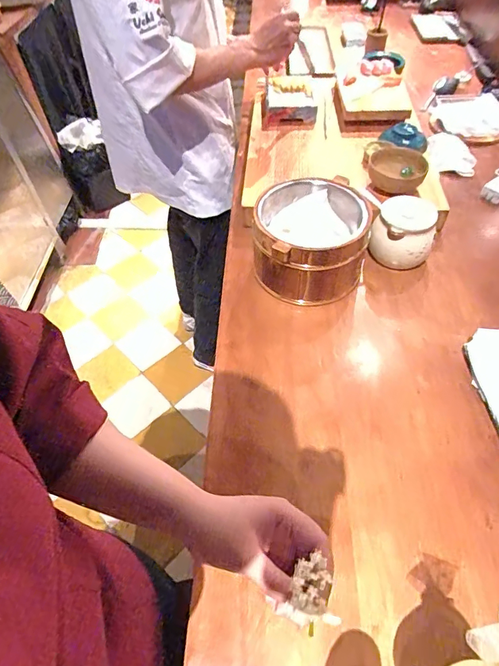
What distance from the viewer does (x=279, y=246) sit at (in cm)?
65.1

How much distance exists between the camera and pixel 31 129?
189.0 centimetres

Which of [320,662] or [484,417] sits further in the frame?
[484,417]

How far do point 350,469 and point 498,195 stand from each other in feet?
2.280

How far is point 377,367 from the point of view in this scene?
2.154 feet

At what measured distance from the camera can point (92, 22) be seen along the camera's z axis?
83.1cm

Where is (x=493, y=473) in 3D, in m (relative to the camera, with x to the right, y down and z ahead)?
(0.315, 0.181, 0.547)

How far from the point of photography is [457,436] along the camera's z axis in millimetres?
578

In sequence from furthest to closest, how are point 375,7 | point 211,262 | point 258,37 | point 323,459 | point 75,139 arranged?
point 75,139
point 375,7
point 211,262
point 258,37
point 323,459

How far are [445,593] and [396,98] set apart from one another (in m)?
1.049

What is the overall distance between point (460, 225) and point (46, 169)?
5.911 feet

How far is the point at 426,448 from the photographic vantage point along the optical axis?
1.862ft

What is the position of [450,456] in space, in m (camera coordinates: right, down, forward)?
(0.264, 0.163, 0.558)

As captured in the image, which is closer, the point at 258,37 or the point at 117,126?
the point at 258,37

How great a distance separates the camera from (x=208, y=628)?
1.492ft

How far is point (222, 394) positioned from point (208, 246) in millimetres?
666

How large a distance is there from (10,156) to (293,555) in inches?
76.61

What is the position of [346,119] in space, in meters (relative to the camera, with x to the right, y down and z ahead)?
(0.233, -0.509, 1.014)

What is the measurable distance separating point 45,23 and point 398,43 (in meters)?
1.599

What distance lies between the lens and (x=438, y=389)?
626mm

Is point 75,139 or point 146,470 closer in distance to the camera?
point 146,470

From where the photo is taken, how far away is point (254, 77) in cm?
116.2

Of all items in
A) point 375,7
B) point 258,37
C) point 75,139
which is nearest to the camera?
point 258,37
